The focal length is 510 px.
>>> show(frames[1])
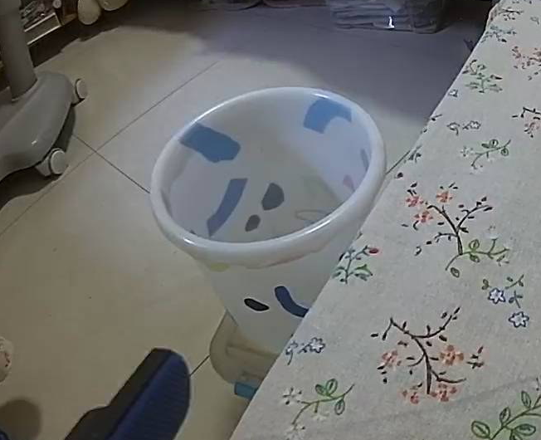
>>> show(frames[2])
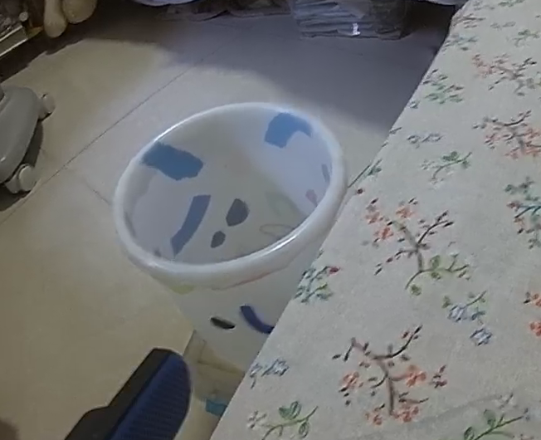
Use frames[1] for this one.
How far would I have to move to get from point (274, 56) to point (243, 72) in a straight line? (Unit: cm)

8.1

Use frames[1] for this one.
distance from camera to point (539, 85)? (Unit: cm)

35.1

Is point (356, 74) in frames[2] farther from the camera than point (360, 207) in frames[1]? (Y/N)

Y

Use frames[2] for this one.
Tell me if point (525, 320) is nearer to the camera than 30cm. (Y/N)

Y

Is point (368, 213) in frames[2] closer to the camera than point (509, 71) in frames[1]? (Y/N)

Y

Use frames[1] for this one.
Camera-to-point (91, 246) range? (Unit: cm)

85.5

